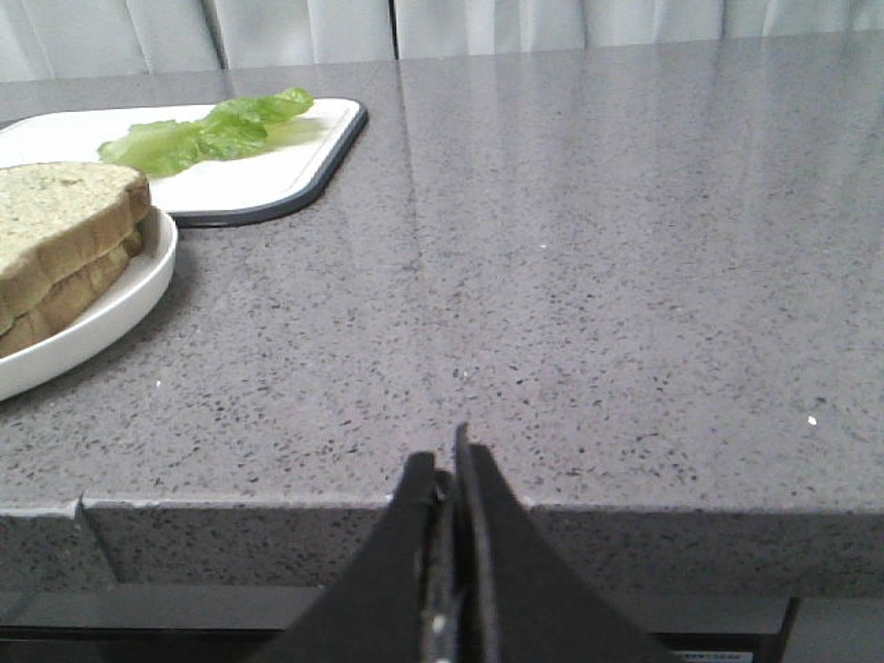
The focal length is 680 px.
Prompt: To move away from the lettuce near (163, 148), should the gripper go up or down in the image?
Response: Down.

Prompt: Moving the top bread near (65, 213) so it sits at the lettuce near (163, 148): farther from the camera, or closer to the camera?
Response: Farther.

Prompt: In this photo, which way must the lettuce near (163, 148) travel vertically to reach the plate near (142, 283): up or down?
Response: Down.

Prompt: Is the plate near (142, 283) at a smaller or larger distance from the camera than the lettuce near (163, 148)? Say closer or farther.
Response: Closer.

